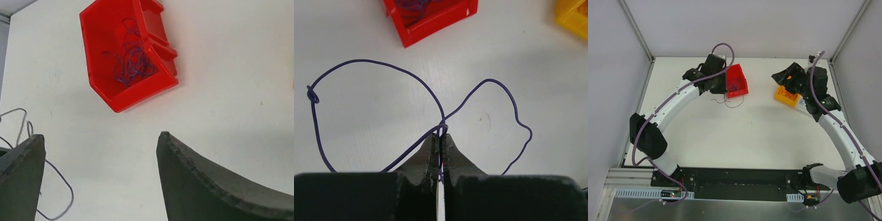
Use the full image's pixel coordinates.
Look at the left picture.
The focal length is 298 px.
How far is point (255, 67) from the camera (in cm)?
36.9
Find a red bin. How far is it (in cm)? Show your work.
Location: (104, 83)
Edges: (85, 54), (164, 30)
Apparent size = √((164 - 85)² + (54 - 30)²) = 83 px
True size ≈ 13.1 cm
Depth = focal length · true size / apparent size = 298 · 13.1 / 83 = 47.0 cm
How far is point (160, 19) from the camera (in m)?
0.483
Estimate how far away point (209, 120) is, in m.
0.401
